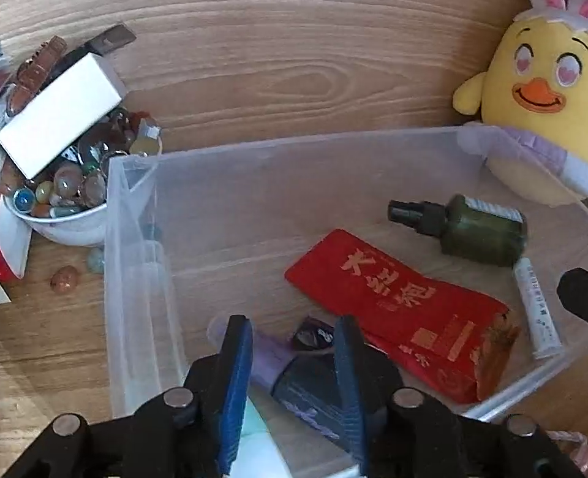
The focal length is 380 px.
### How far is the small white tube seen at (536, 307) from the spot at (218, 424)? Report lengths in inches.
around 8.5 inches

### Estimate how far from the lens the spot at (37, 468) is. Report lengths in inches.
around 2.0 inches

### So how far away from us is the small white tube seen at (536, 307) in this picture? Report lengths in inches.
around 8.0 inches

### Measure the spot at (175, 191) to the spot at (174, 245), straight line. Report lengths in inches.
around 1.6 inches

